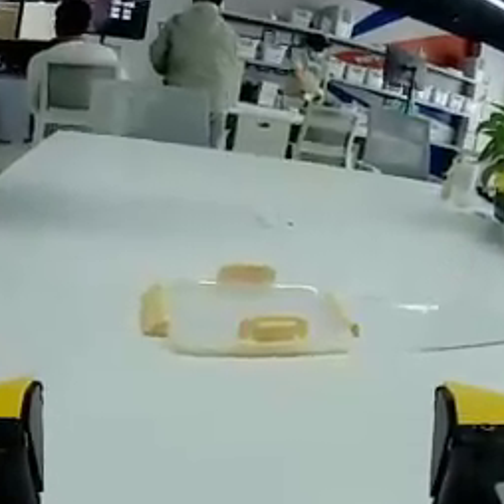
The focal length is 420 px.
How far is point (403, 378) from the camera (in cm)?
33.1
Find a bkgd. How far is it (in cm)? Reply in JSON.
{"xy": [199, 60], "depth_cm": 255.1}
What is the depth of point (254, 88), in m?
5.665
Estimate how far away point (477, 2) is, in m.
4.787
